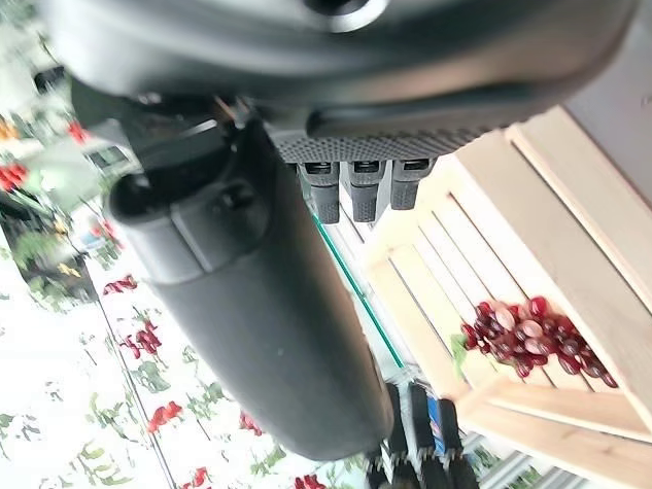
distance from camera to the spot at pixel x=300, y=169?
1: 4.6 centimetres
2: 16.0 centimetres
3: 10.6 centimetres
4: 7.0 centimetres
2
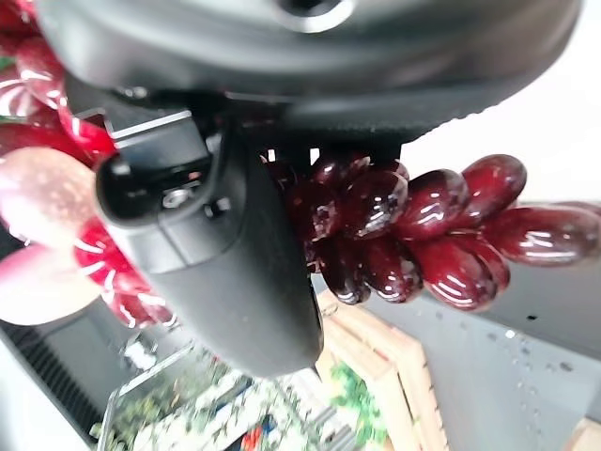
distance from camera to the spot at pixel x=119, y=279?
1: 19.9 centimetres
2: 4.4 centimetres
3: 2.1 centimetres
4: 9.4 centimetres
4
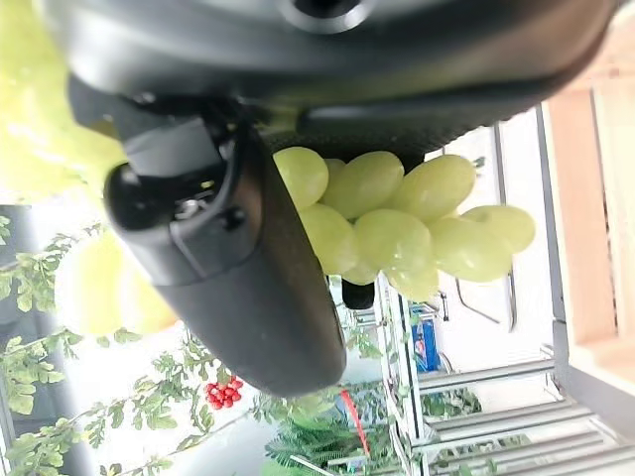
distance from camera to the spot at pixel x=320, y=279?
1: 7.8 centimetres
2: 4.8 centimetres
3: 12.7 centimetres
1
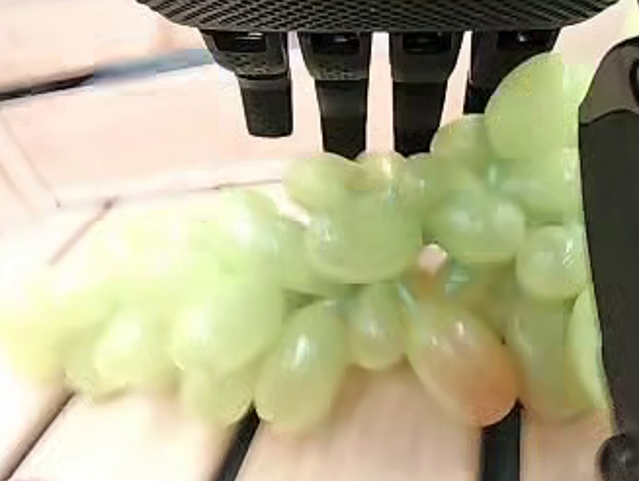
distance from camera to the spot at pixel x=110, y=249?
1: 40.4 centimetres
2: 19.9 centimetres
2
